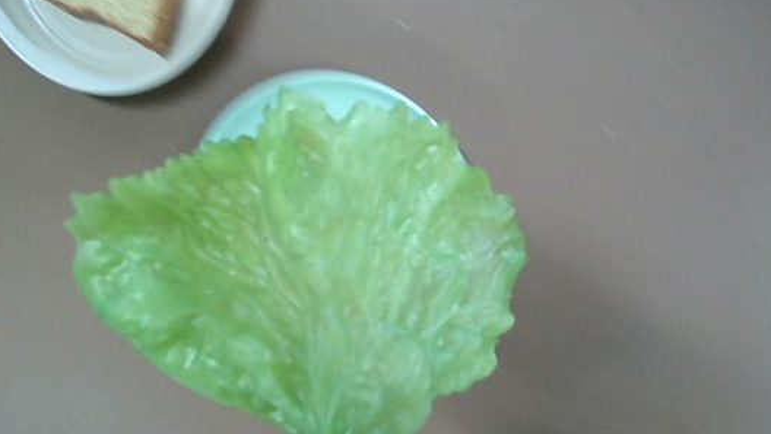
will need to grip the leaf at (302, 284), how wide is it
Tell me briefly.
Around 8.3 cm across.
Work out which of the leaf at (302, 284) and the beige plate at (105, 57) is closer to the camera. Tell me briefly.
Looks like the leaf.
